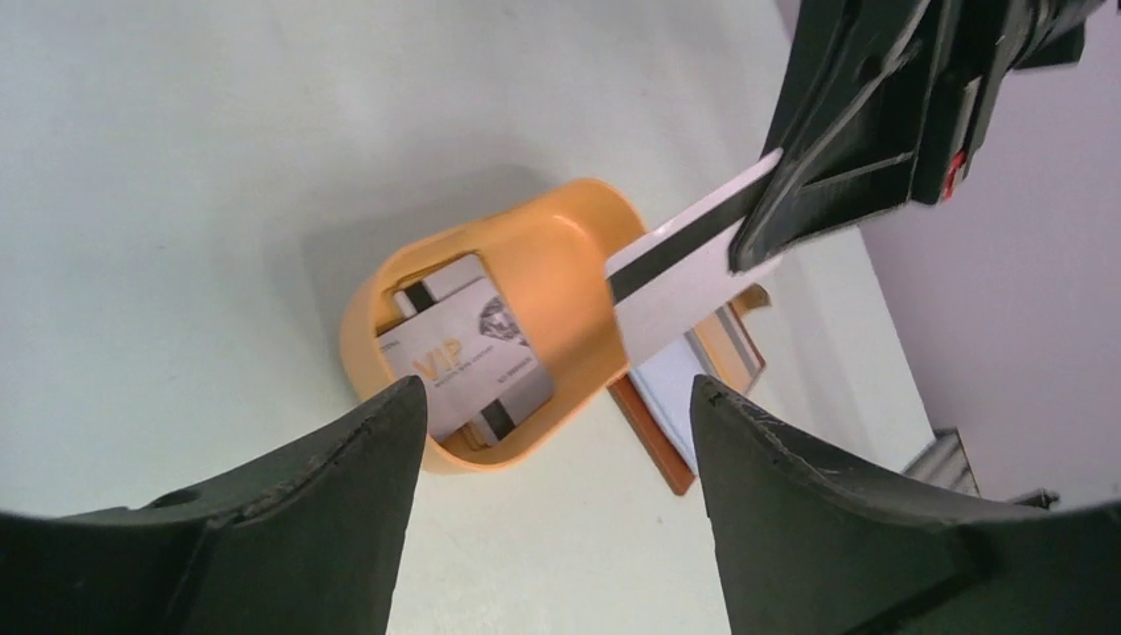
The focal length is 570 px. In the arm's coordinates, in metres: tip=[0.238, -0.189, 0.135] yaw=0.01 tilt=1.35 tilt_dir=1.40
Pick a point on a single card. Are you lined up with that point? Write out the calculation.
Single card: at (688, 266)
Going straight down, the gripper lands at: (367, 455)
Offset right in the picture ≈ 0.062 m
Offset up in the picture ≈ 0.058 m
Picture right, in the arm's axes = (cos(yaw), sin(yaw)) = (cos(0.01), sin(0.01)) = (1.000, 0.010)
Picture up, in the arm's axes = (-sin(yaw), cos(yaw)) = (-0.010, 1.000)
Move = offset right × picture right + offset up × picture up = 0.062 × (1.000, 0.010) + 0.058 × (-0.010, 1.000) = (0.061, 0.059) m
Target = tip + move = (0.238, -0.189) + (0.061, 0.059) = (0.299, -0.130) m
Distance to move = √(0.061² + 0.059²) = 0.085 m
Lined up (within 0.02 m)? 0.085 ≥ 0.02, so no
